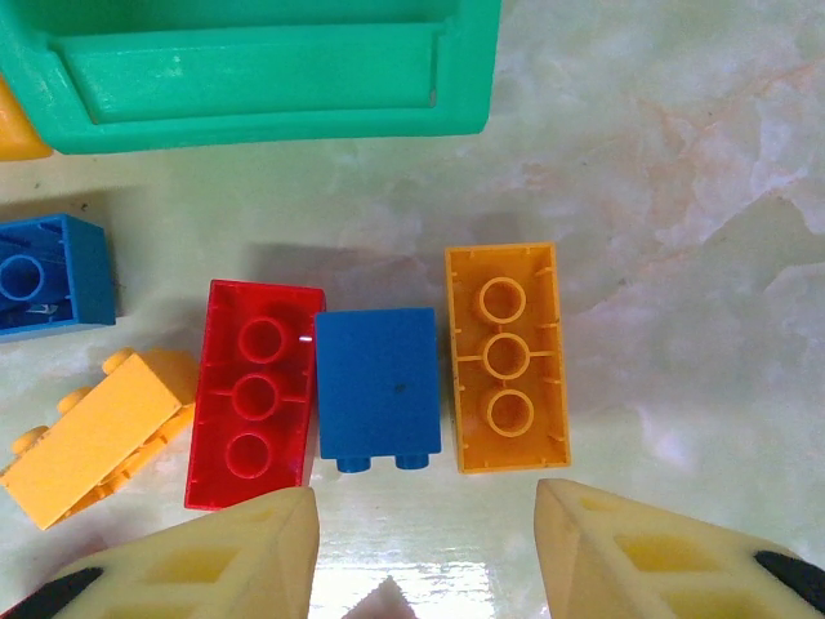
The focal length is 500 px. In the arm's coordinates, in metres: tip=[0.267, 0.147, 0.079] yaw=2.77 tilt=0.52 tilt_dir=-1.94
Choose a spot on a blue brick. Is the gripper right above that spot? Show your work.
Blue brick: at (379, 400)
Where the gripper would land: (424, 462)
Gap right in the image ≈ -0.012 m
Gap up in the image ≈ 0.016 m
Image right, in the arm's axes = (cos(yaw), sin(yaw)) = (cos(2.77), sin(2.77)) = (-0.932, 0.363)
Image up, in the arm's axes = (-sin(yaw), cos(yaw)) = (-0.363, -0.932)
Move = gap right * image right + gap up * image up = -0.012 * (-0.932, 0.363) + 0.016 * (-0.363, -0.932) = (0.005, -0.019) m
Target = tip + move = (0.267, 0.147) + (0.005, -0.019) = (0.272, 0.128) m
Length of the move = sqrt(0.005^2 + (-0.019)^2) = 0.01965 m
Lined up (within 0.02 m)? 0.01965 < 0.02, so yes
